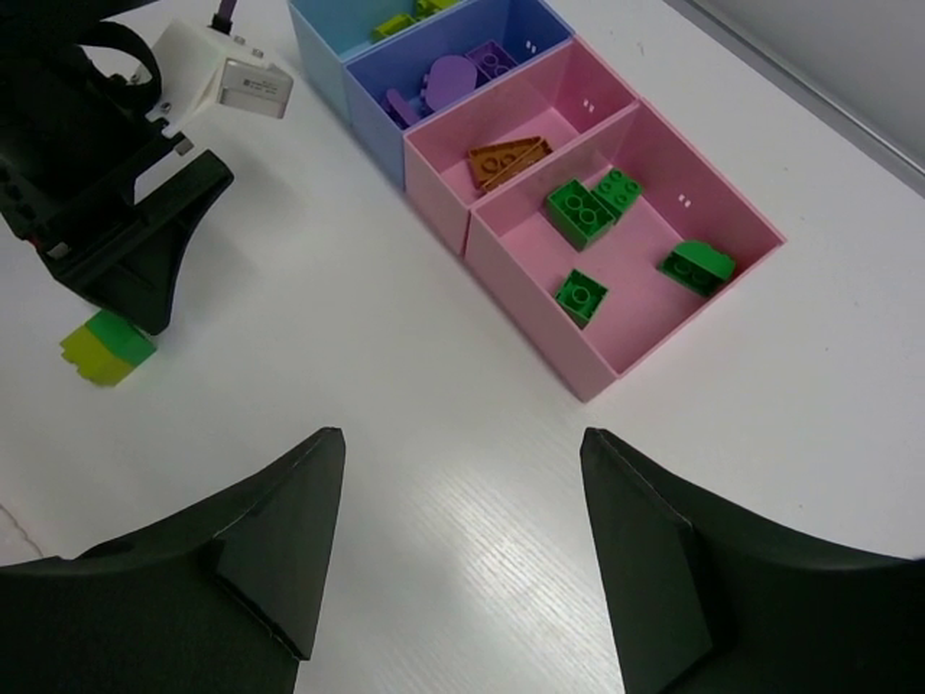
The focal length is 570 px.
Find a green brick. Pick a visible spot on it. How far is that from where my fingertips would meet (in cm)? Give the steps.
Where the fingertips would meet: at (462, 436), depth ≈ 14.9 cm
Green brick: at (580, 216), depth ≈ 44.0 cm
Ahead = object depth − fingertip depth = 44.0 − 14.9 = 29.1 cm
Right of the fingertips ≈ 8.6 cm
Down from the fingertips ≈ -12.8 cm
Total distance = √(ahead² + right² + down²) = √(29.1² + 8.6² + (-12.8)²) = 32.9 cm
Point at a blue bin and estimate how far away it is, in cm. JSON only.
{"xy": [525, 28], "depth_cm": 47.0}
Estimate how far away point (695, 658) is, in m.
0.08
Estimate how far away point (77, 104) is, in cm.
25.7
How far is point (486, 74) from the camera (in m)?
0.47
